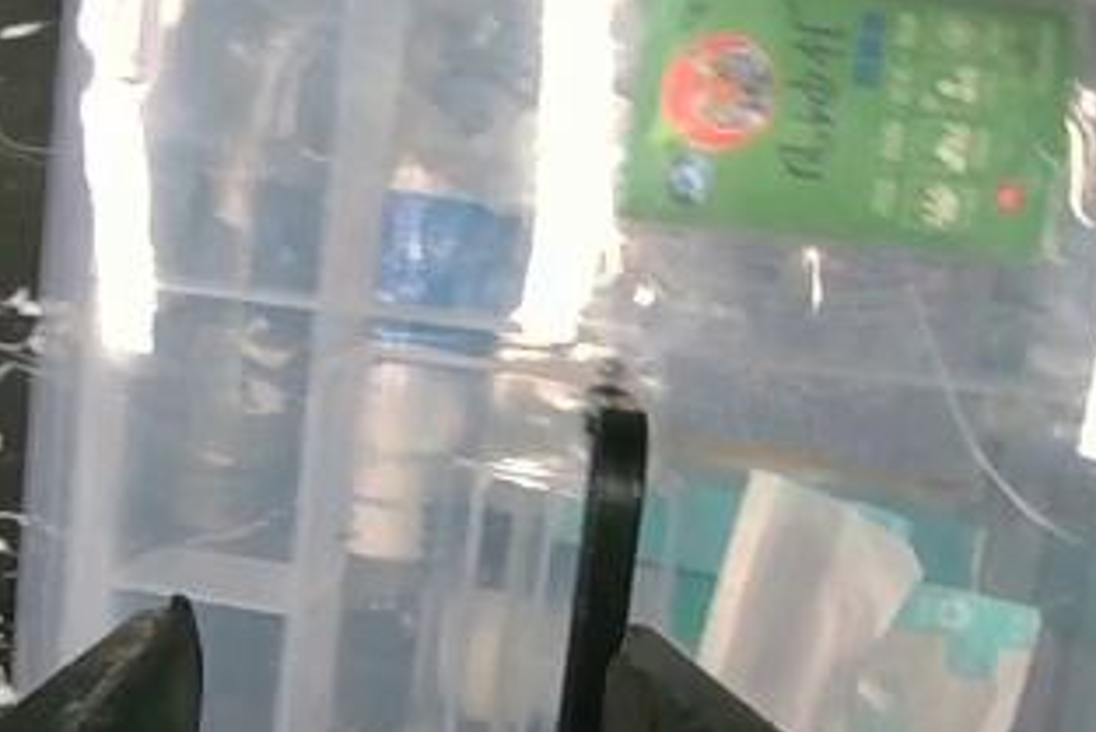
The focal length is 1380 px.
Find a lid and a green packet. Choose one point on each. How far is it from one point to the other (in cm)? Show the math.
Lid: pixel (449, 145), depth ≈ 19.1 cm
Green packet: pixel (807, 110), depth ≈ 18.0 cm
Gap across the image ≈ 4.7 cm
Depth gap = 19.1 - 18.0 = 1.1 cm
Distance = sqrt(gap across the image^2 + depth gap^2) = sqrt(4.7^2 + 1.1^2) = 4.8 cm
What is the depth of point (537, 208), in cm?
19.0
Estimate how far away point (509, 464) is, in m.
0.20
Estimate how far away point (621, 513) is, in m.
0.15
